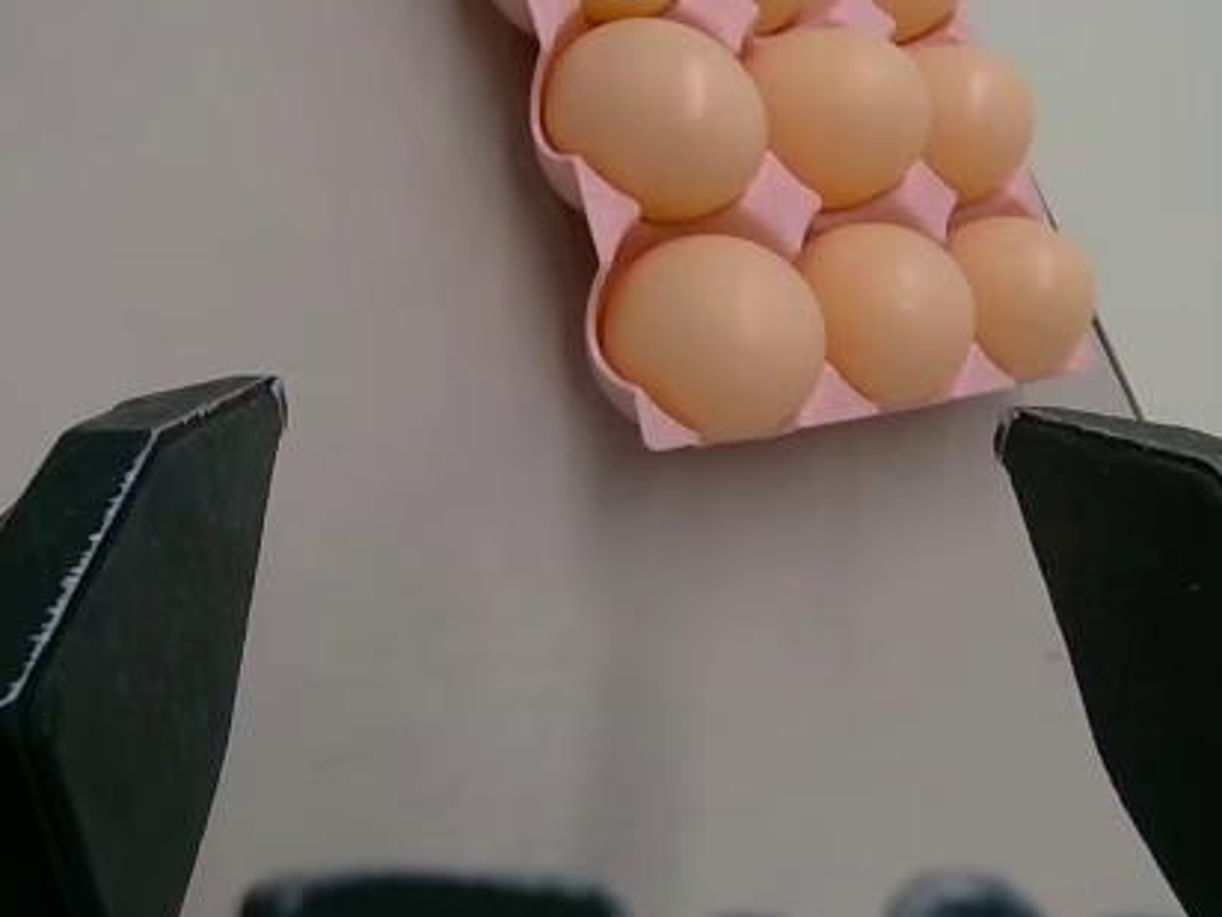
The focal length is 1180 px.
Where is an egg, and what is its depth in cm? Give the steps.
Pixel: (710, 324)
Edge pixels: (627, 271), (810, 393)
Span in pixels = sqrt((810 - 627)^2 + (393 - 271)^2) = 220 px
Real span: about 4.1 cm
Depth = focal length * real span / span in pixels = 1180 * 4.1 / 220 = 22.0 cm
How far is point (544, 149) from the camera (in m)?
0.229
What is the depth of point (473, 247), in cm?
23.3
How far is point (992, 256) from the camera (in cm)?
26.1
